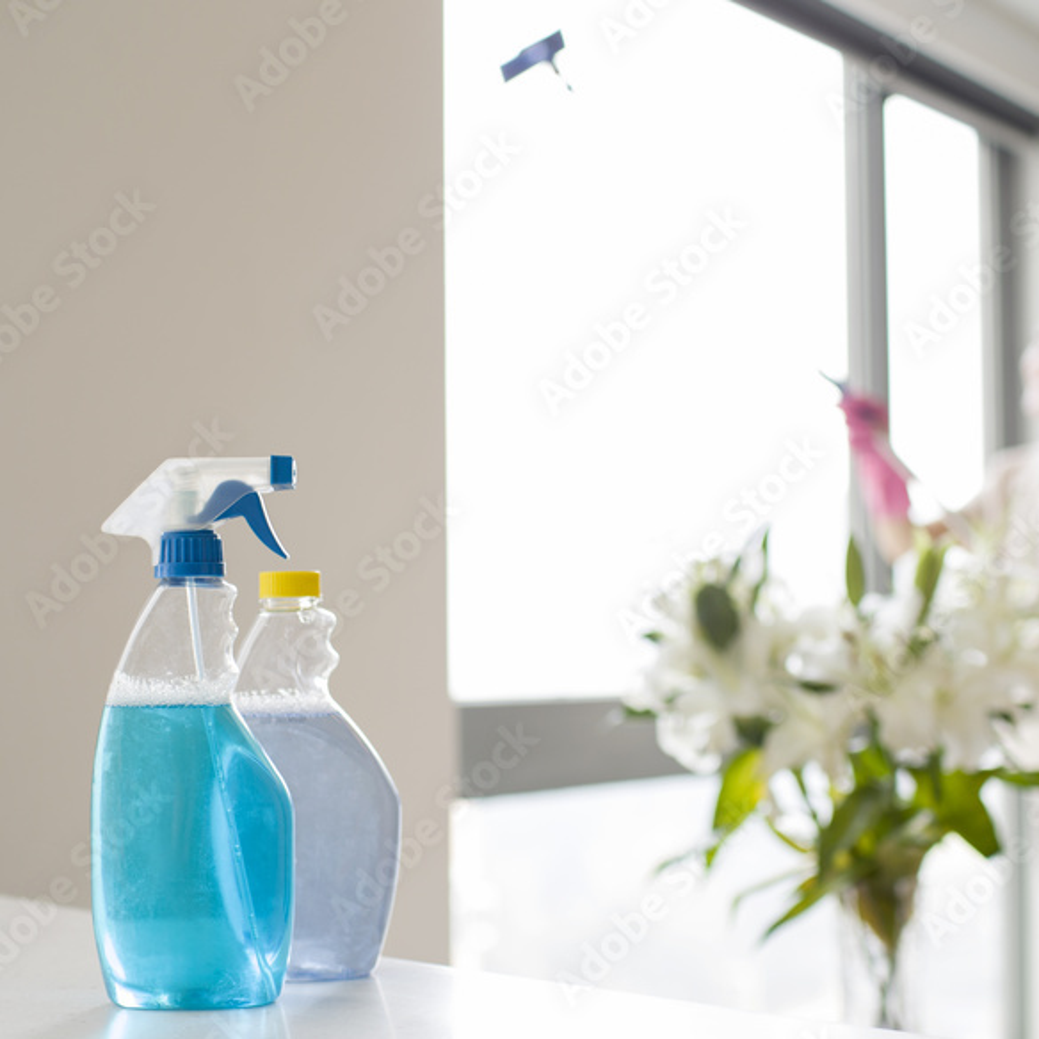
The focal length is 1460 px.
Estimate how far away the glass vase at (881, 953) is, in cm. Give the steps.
Edge pixels: (880, 881), (869, 1024)
Physical size ≈ 9.9 cm
Size in pixels = √((880 - 869)² + (1024 - 881)²) = 143 px
Depth = focal length × physical size / size in pixels = 1460 × 9.9 / 143 = 101.1 cm
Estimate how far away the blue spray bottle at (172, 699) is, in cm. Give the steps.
Edge pixels: (193, 460), (193, 1011)
Physical size ≈ 23.7 cm
Size in pixels = 1011 - 460 = 551 px
Depth = focal length × physical size / size in pixels = 1460 × 23.7 / 551 = 62.8 cm
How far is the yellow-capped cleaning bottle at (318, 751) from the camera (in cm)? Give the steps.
Edge pixels: (285, 572), (359, 979)
Physical size ≈ 20.1 cm
Size in pixels = √((359 - 285)² + (979 - 572)²) = 414 px
Depth = focal length × physical size / size in pixels = 1460 × 20.1 / 414 = 70.9 cm
